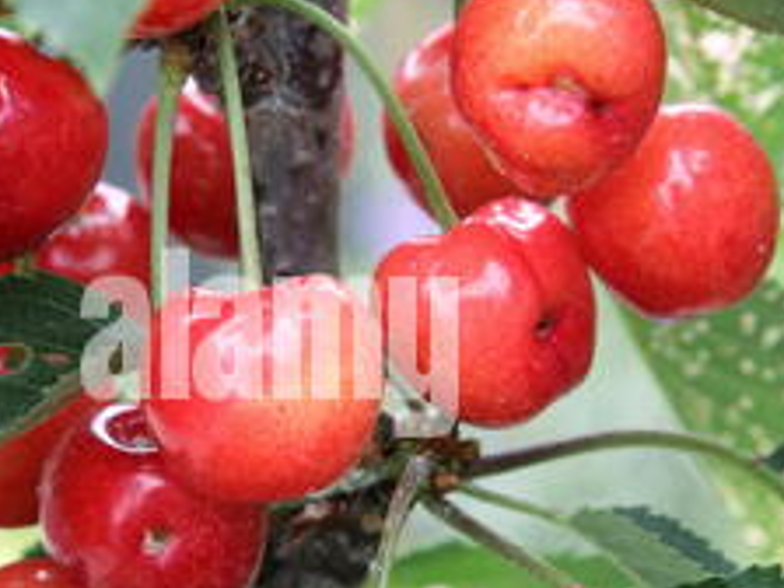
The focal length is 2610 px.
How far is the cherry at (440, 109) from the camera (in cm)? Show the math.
Edge pixels: (412, 48), (474, 212)
Actual size ≈ 1.9 cm
Apparent size = sqrt((474 - 412)^2 + (212 - 48)^2) = 175 px
Distance from the camera = focal length * actual size / apparent size = 2610 * 1.9 / 175 = 28.3 cm
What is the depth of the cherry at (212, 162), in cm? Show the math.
Edge pixels: (136, 166), (350, 166)
Actual size ≈ 2.3 cm
Apparent size = 350 - 136 = 214 px
Distance from the camera = focal length * actual size / apparent size = 2610 * 2.3 / 214 = 28.1 cm
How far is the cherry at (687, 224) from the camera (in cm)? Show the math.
Edge pixels: (614, 294), (762, 146)
Actual size ≈ 2.1 cm
Apparent size = sqrt((762 - 614)^2 + (294 - 146)^2) = 209 px
Distance from the camera = focal length * actual size / apparent size = 2610 * 2.1 / 209 = 26.2 cm
